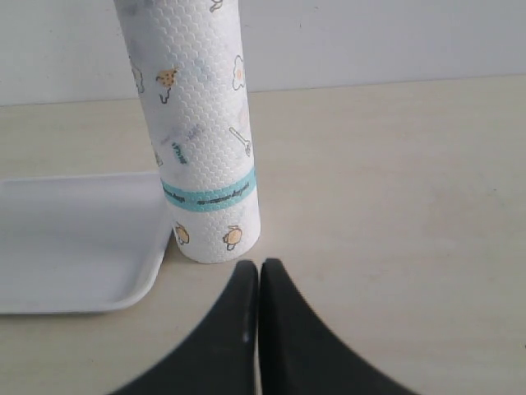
* **fingertip-to-paper towel roll seen at (183, 43) distance (centimeters):** 18.8
* **claw tip to the tray seen at (85, 239) distance (centimeters):** 33.6
